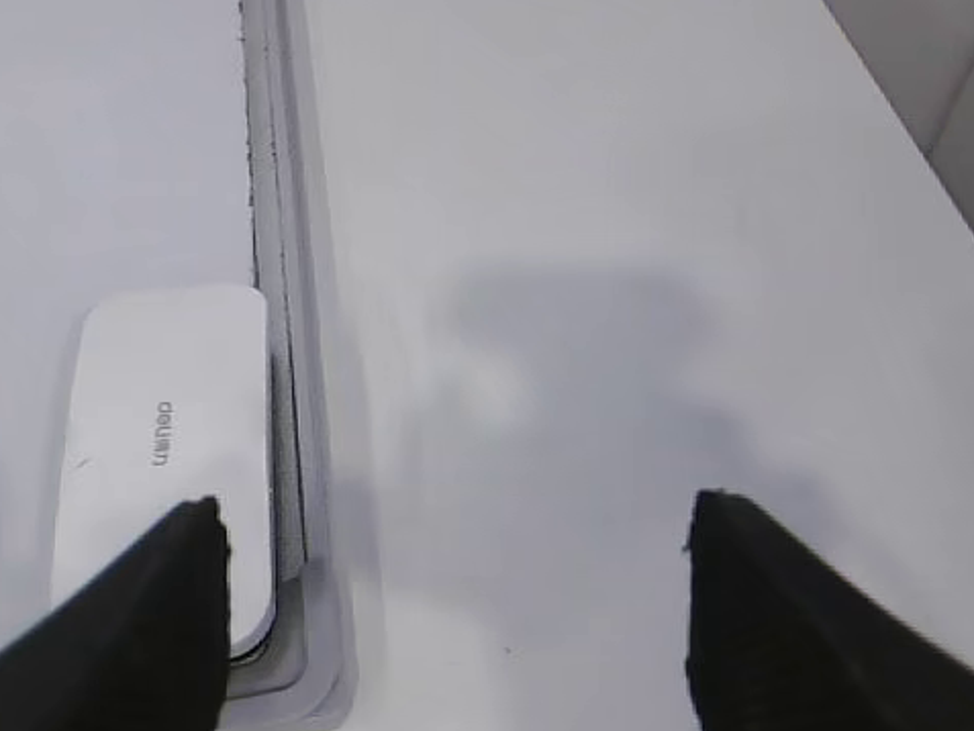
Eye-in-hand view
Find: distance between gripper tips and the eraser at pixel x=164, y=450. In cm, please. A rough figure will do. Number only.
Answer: 20
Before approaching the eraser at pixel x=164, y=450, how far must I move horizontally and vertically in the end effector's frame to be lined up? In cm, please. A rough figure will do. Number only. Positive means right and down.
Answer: [-8, 8]
